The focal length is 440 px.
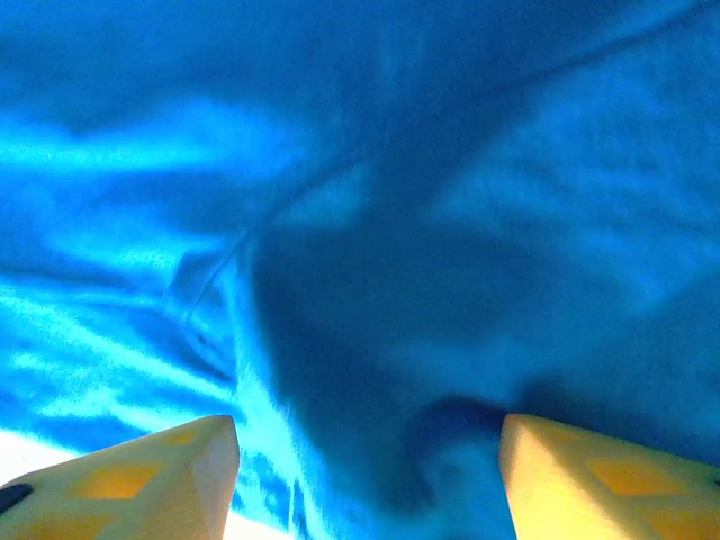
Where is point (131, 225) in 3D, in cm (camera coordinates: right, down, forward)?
(-6.4, -1.4, 12.2)

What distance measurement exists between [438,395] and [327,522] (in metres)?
0.045

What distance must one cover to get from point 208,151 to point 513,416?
8.9 centimetres

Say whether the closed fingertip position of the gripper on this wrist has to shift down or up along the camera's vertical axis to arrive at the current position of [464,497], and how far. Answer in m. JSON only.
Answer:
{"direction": "down", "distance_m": 0.020}

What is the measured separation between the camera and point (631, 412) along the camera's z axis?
3.38 inches

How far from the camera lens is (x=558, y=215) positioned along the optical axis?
0.269 feet

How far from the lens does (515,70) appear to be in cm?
7.5

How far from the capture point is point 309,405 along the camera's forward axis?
4.28 inches

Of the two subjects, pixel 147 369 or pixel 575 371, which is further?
pixel 147 369

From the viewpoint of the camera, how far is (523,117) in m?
0.076

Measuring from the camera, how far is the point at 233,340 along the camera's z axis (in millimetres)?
119

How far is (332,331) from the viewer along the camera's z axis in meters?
0.105

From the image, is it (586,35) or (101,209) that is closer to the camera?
(586,35)

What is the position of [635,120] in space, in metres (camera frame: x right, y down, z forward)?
(0.045, -0.025, 0.072)

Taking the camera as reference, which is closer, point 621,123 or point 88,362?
point 621,123

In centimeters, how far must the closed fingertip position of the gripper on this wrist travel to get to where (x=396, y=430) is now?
1.5

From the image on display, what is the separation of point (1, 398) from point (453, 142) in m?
0.242

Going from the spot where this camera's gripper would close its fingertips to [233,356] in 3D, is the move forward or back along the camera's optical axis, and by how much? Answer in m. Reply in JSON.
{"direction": "forward", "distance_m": 0.029}

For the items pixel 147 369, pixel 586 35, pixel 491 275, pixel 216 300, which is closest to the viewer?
pixel 586 35

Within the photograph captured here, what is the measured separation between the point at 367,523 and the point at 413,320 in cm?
5.5

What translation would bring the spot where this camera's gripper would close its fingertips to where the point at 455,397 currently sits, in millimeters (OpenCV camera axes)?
(20, -7, 6)

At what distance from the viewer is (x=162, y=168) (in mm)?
110

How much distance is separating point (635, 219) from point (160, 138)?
10.4cm

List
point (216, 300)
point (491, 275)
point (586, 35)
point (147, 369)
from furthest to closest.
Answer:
point (147, 369) > point (216, 300) > point (491, 275) > point (586, 35)

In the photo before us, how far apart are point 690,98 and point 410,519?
0.105m

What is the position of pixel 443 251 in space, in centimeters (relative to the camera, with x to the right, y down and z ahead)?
(1.7, -0.5, 9.3)

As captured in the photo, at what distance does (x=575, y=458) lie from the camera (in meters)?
0.070
